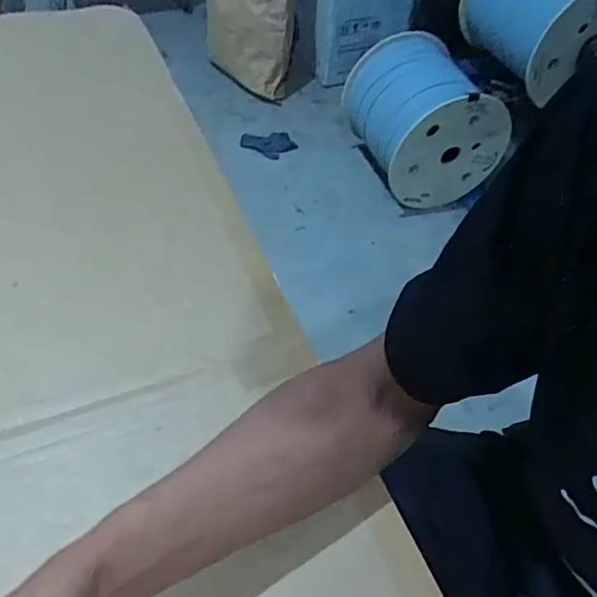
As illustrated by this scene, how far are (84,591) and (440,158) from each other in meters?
1.47

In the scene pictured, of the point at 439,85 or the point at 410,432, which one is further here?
the point at 439,85

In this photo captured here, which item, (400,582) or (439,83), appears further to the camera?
(439,83)

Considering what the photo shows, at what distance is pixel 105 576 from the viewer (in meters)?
0.33

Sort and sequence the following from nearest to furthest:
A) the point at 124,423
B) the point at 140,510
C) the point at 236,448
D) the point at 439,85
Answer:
the point at 140,510
the point at 236,448
the point at 124,423
the point at 439,85

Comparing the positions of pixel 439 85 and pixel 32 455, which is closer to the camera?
pixel 32 455

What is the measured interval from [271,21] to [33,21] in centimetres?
124.4

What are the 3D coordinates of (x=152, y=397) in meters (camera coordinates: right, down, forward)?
(-0.115, 0.078, 0.495)

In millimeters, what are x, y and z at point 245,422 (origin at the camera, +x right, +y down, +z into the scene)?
(-35, 81, 410)

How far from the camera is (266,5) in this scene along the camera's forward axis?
75.11 inches

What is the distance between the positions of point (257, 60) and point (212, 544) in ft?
5.75

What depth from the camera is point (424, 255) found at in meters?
1.61

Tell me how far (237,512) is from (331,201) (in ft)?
4.64

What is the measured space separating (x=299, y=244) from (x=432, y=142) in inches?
16.58

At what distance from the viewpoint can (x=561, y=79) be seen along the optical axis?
148.5cm

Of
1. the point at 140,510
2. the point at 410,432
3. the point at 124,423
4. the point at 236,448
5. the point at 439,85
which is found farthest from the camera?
the point at 439,85

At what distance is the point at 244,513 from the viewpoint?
382mm

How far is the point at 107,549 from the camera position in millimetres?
336

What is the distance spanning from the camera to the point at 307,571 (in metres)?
0.41

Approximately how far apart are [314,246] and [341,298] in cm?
20.0

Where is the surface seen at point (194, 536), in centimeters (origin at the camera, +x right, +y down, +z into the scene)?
(-6.1, 13.8, 36.4)

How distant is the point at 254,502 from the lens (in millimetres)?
384

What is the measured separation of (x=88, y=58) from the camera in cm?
71.2
